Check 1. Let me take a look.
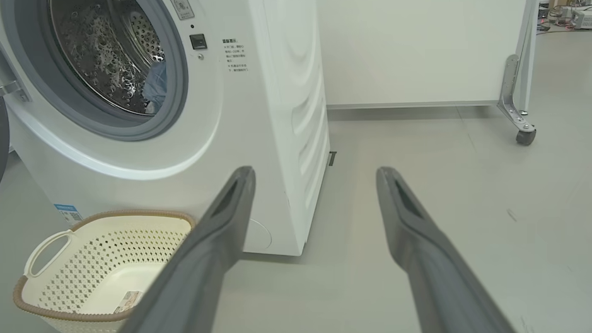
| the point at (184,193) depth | 61.3 centimetres |
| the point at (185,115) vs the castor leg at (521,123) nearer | The point at (185,115) |
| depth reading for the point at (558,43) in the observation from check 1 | 172.8 centimetres |
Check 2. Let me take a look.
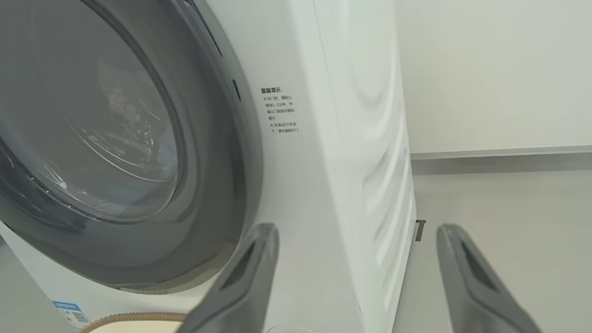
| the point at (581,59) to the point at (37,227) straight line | 106.4 centimetres |
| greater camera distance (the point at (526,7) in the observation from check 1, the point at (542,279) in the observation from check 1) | The point at (526,7) in the observation from check 1 |
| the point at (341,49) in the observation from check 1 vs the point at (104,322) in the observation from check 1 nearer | The point at (104,322) in the observation from check 1 |
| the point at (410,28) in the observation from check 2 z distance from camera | 94.2 centimetres |
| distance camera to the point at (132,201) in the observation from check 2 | 58.8 centimetres |
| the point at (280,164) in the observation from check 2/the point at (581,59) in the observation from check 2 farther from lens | The point at (581,59) in the observation from check 2 |
